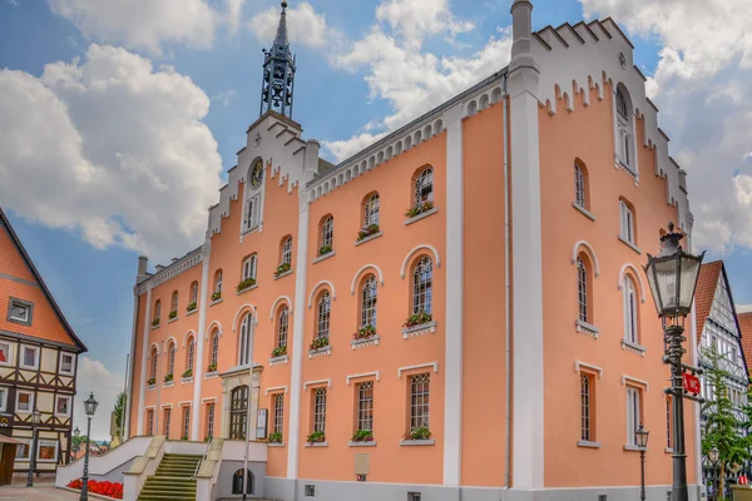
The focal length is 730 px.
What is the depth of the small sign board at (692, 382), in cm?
976.2
